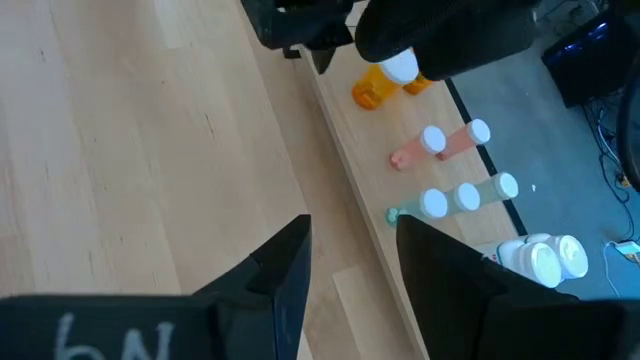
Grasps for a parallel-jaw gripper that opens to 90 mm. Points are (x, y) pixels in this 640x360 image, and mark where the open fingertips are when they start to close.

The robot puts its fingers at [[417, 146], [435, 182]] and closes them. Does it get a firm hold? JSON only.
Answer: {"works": false, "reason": "finger_hits_object"}

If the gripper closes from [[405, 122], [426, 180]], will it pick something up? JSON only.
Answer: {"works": true}

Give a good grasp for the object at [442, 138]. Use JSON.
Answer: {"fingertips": [[402, 131], [428, 170]]}

